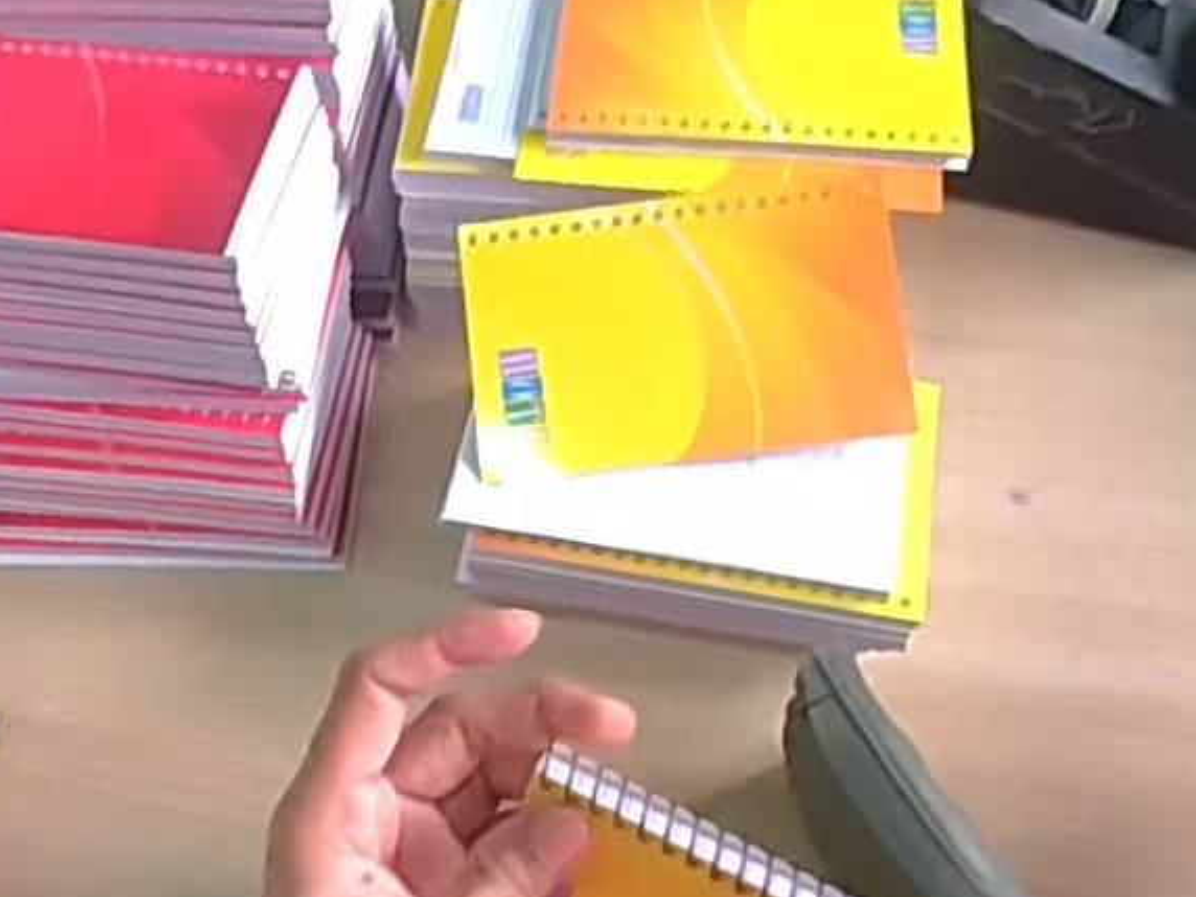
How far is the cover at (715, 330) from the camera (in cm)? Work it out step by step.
Endpoints: (466, 353), (904, 310)
Physical span ≈ 13.0 cm
Apparent span = sqrt((904 - 466)^2 + (353 - 310)^2) = 440 px
Focal length ≈ 1380 px
Distance = focal length * physical span / apparent span = 1380 * 13.0 / 440 = 40.8 cm
